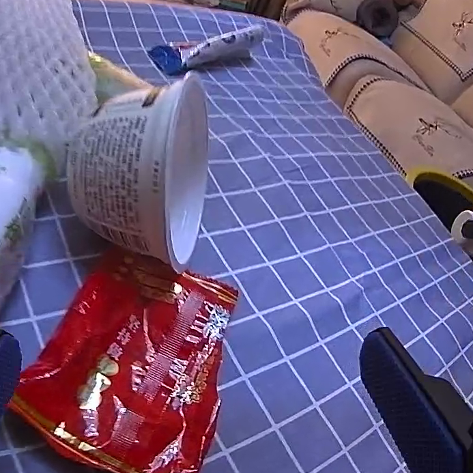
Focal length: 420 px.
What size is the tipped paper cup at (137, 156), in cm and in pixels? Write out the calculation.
Physical span ~ 7.5 cm
Edge pixels: (137, 89), (137, 253)
Span in pixels = 253 - 89 = 164 px
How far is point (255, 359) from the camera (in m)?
0.191
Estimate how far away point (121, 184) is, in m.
0.173
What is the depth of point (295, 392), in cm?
18.4
